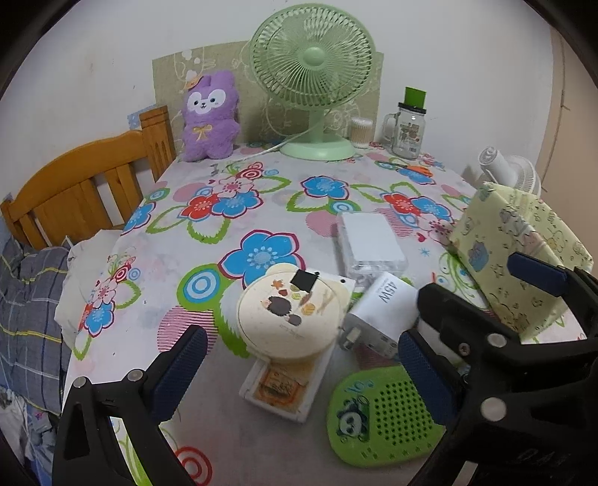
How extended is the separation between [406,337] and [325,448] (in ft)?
0.30

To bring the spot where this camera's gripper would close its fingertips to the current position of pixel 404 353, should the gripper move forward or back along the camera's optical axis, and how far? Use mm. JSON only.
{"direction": "back", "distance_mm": 37}

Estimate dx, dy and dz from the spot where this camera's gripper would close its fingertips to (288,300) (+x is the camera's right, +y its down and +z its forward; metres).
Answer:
(-0.009, -0.007, 0.029)

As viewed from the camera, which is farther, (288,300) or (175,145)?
(175,145)

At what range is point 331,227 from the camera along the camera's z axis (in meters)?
0.27

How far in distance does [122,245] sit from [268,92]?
13.46 inches

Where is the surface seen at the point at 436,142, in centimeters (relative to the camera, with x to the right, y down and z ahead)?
(46.0, -40.5, 60.8)

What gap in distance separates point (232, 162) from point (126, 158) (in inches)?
12.92

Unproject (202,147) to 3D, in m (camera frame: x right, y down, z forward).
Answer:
(-0.214, -0.245, 0.419)

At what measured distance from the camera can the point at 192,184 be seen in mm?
356

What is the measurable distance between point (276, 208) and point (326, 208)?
0.07 m

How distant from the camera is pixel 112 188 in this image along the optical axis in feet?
1.56

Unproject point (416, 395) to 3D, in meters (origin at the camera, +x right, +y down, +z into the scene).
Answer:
(0.080, 0.094, 0.126)

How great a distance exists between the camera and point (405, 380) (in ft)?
0.45

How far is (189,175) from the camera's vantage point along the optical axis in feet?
1.26

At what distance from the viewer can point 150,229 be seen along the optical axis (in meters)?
0.27

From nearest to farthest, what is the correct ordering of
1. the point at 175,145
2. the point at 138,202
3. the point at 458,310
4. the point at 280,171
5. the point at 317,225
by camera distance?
the point at 458,310
the point at 317,225
the point at 280,171
the point at 175,145
the point at 138,202

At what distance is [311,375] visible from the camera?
0.424 feet

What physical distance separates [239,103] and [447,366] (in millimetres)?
617

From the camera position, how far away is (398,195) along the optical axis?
341 mm

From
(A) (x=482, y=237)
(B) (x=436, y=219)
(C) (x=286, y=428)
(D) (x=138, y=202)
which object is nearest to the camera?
(C) (x=286, y=428)

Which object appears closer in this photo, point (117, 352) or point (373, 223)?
point (117, 352)

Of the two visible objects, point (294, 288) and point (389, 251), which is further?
point (389, 251)

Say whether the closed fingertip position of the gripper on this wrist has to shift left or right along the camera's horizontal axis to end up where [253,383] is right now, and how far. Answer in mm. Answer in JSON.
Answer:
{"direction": "left", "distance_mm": 29}

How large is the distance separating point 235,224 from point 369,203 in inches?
7.40

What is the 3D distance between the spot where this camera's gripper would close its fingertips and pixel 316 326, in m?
0.02

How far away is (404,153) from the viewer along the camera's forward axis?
1.573 ft
